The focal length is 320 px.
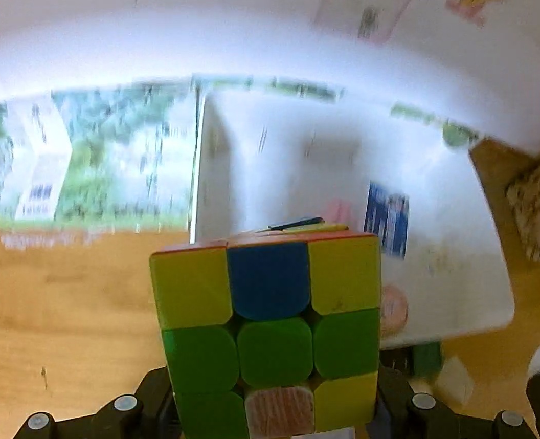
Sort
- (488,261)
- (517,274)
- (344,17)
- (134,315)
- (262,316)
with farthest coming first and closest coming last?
1. (517,274)
2. (488,261)
3. (134,315)
4. (344,17)
5. (262,316)

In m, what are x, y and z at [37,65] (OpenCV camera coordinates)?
(-0.218, -0.156, 0.212)

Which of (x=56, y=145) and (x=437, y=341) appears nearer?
(x=437, y=341)

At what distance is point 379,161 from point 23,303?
44.6 centimetres

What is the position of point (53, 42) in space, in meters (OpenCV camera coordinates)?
(-0.190, -0.166, 0.198)

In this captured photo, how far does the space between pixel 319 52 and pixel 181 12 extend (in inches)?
4.95

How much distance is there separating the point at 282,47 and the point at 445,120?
0.710 feet

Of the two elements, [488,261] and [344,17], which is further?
[488,261]

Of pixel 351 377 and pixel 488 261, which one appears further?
pixel 488 261

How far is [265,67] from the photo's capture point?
0.271 m

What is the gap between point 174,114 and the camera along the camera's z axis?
0.307m

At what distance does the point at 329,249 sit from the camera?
0.073 m

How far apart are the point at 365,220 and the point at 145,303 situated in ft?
0.755

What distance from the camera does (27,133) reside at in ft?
0.927

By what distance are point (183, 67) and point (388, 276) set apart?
28.3 cm

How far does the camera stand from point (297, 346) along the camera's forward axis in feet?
0.241

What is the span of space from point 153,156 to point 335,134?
8.22 inches

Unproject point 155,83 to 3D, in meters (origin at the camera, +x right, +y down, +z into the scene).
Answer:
(-0.108, -0.133, 0.268)

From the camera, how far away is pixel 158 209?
0.311m

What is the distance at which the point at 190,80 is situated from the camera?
27.3cm

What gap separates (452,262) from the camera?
323 mm

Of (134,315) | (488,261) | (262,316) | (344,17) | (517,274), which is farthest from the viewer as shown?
(517,274)

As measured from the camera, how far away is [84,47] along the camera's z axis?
214mm
